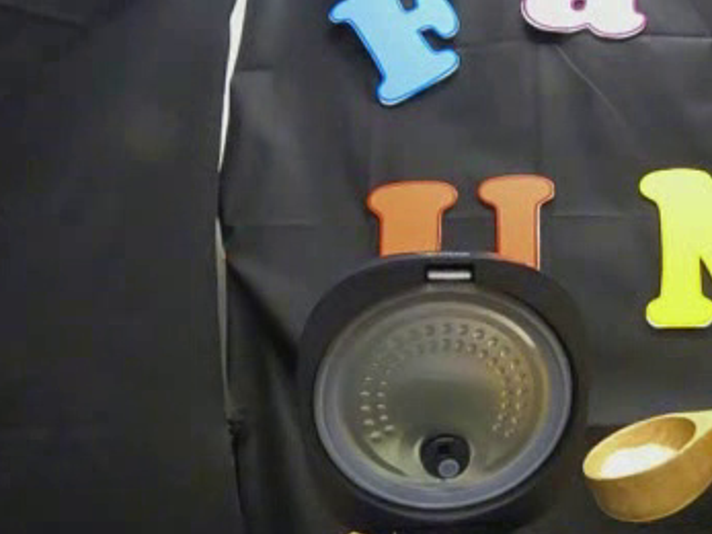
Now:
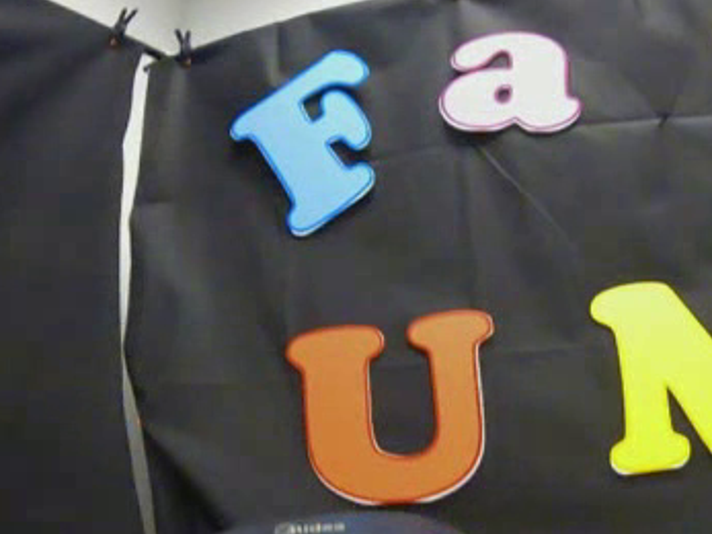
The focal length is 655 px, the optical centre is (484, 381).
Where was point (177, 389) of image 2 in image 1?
[263, 228]
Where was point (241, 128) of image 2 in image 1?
[339, 12]
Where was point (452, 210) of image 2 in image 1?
[526, 94]
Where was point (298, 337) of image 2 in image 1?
[379, 188]
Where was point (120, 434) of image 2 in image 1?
[207, 264]
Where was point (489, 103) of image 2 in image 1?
[566, 10]
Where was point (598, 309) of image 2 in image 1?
[646, 186]
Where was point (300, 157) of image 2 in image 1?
[393, 40]
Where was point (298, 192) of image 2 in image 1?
[389, 68]
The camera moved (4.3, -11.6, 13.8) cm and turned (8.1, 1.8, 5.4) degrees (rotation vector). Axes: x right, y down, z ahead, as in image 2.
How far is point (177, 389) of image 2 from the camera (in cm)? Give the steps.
Match in image 1: (263, 228)
Lens distortion: too large to triangulate
Depth ≈ 94.9 cm
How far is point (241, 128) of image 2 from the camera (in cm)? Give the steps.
Match in image 1: (339, 12)
Lens distortion: too large to triangulate
Depth ≈ 99.8 cm
